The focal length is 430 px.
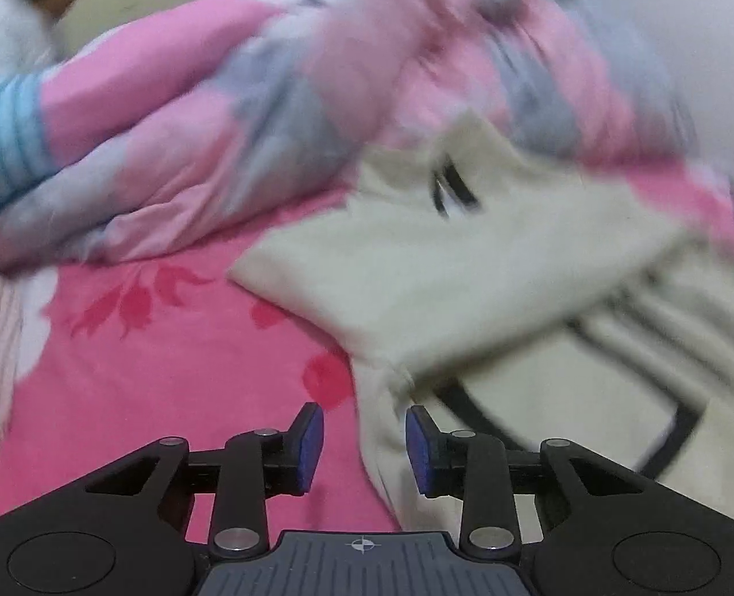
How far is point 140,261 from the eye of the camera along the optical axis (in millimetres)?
408

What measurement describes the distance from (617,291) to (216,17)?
22.93 inches

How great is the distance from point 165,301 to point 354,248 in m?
0.184

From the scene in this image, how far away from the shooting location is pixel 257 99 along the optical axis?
428mm

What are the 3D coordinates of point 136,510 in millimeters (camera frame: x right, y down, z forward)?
(-41, 37, 61)

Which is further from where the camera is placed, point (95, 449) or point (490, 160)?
point (490, 160)

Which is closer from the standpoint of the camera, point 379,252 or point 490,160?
point 379,252

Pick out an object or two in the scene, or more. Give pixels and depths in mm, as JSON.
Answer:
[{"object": "pink-grey quilt", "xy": [260, 126], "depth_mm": 410}, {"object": "pink floral bed sheet", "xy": [162, 350], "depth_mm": 310}]

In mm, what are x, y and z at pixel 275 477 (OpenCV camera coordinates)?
(-22, 42, 94)

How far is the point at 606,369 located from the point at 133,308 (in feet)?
1.297

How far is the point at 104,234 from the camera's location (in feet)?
1.283

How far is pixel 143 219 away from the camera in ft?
1.308

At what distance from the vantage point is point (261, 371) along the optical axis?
0.276m

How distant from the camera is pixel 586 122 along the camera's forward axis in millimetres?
495

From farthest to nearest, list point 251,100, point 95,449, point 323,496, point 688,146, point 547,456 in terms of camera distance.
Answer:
point 688,146 → point 251,100 → point 95,449 → point 323,496 → point 547,456

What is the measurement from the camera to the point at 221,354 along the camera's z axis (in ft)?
0.980

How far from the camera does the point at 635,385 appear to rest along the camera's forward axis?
214 millimetres

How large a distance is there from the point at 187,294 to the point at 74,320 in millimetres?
129
